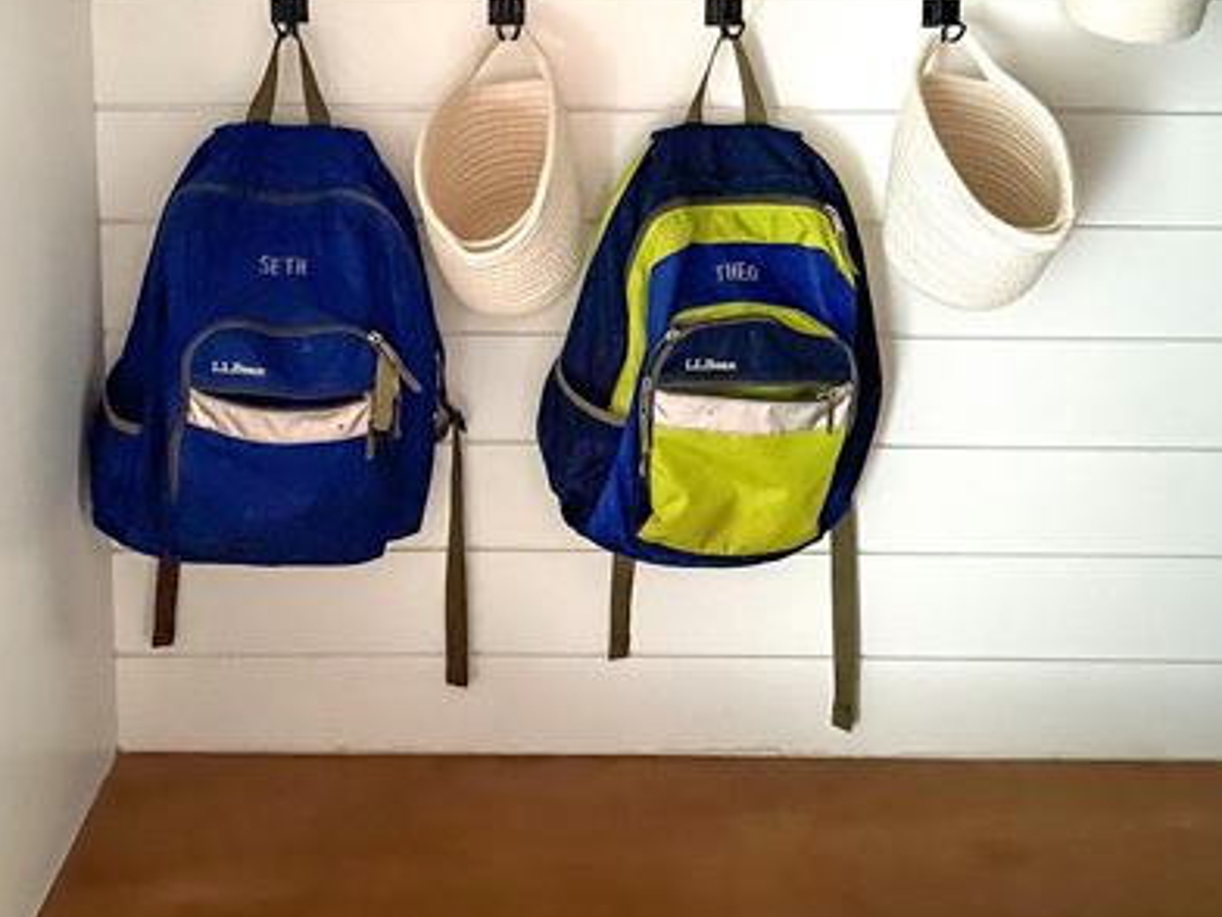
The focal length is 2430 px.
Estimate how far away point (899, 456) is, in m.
2.376
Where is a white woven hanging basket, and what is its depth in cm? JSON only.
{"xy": [503, 188], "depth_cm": 232.0}
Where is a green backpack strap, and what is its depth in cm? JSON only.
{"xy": [456, 569], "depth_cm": 237.3}
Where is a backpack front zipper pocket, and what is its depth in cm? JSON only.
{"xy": [288, 444], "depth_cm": 220.6}
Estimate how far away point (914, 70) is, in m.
2.279
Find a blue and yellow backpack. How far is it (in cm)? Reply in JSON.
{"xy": [721, 366], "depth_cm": 222.1}
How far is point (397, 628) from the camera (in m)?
2.402
